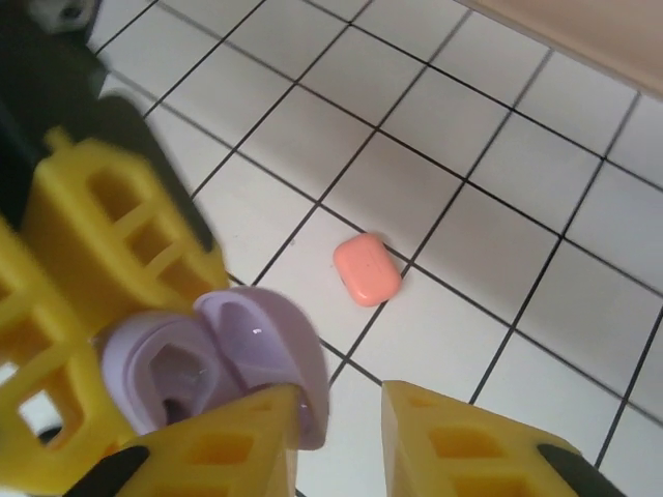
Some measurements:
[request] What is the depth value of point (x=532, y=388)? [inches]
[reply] around 12.8 inches
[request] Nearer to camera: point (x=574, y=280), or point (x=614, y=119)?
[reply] point (x=574, y=280)
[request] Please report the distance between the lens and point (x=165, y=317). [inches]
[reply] around 3.2 inches
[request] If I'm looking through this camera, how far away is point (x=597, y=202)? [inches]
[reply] around 14.9 inches
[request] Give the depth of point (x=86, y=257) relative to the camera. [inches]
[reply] around 3.1 inches
